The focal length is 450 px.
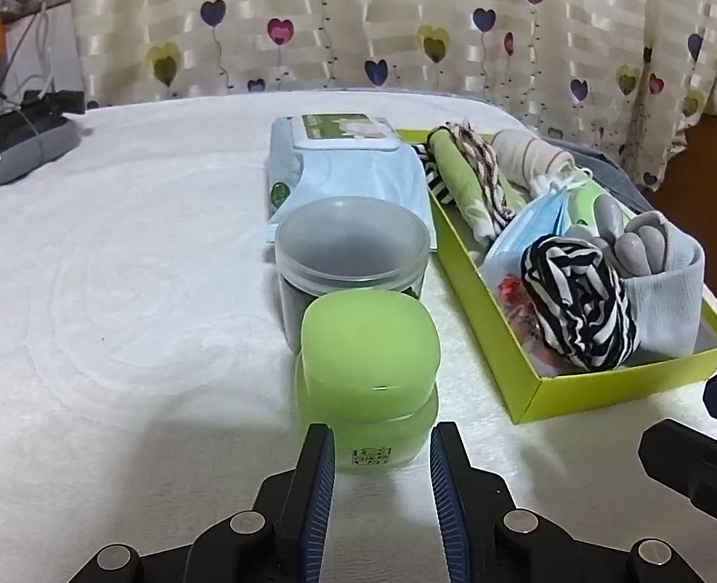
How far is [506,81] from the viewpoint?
809mm

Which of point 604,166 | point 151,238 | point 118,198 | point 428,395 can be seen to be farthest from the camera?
point 604,166

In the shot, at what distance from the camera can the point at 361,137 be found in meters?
0.26

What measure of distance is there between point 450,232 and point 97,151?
15.66 inches

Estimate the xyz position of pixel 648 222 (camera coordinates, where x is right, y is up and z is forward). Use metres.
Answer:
(0.143, 0.037, 0.188)

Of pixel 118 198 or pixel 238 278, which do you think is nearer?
pixel 238 278

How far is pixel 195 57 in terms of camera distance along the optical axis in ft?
2.04

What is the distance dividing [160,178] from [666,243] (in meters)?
0.38

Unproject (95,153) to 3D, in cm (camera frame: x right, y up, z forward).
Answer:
(-28.8, 15.5, 41.4)

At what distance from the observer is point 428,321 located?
0.520 ft

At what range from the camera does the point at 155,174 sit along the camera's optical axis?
0.37 metres

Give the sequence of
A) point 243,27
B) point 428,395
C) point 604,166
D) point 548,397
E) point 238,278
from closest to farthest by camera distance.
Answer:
point 428,395 < point 548,397 < point 238,278 < point 243,27 < point 604,166

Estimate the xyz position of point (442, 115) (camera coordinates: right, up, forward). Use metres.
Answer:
(0.101, 0.219, 0.521)

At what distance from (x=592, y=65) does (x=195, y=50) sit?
0.78 meters

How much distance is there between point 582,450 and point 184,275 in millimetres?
242

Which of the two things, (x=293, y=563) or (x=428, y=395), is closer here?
(x=293, y=563)

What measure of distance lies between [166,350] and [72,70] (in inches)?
27.07

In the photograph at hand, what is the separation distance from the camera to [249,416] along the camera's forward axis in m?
0.19

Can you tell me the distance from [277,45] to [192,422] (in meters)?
0.69

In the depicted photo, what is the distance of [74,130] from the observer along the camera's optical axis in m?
0.43

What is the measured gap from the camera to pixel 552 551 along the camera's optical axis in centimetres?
6.3

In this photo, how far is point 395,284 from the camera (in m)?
0.18

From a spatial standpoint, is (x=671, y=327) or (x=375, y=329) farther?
(x=671, y=327)
